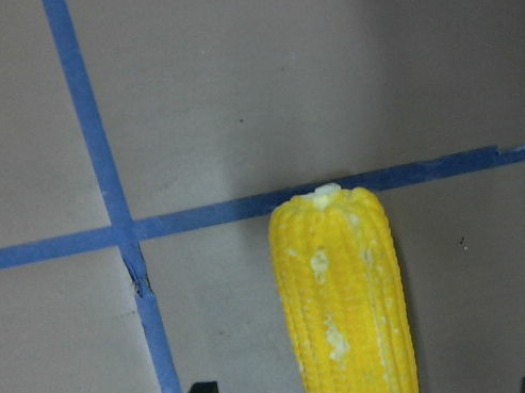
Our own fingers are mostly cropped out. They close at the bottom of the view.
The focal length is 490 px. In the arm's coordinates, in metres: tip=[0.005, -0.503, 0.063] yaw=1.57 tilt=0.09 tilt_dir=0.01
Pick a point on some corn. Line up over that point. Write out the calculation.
Corn: at (335, 263)
Going straight down, the gripper lands at: (359, 348)
Error right in the picture ≈ -0.009 m
Error up in the picture ≈ 0.034 m
Picture right, in the arm's axes = (cos(yaw), sin(yaw)) = (cos(1.57), sin(1.57)) = (0.001, 1.000)
Picture up, in the arm's axes = (-sin(yaw), cos(yaw)) = (-1.000, 0.001)
Move = error right × picture right + error up × picture up = -0.009 × (0.001, 1.000) + 0.034 × (-1.000, 0.001) = (-0.034, -0.009) m
Goal = tip + move = (0.005, -0.503) + (-0.034, -0.009) = (-0.029, -0.512) m
Length of the move = √((-0.034)² + (-0.009)²) = 0.035 m
Lined up to begin with (within 0.02 m)? 0.035 ≥ 0.02, so no
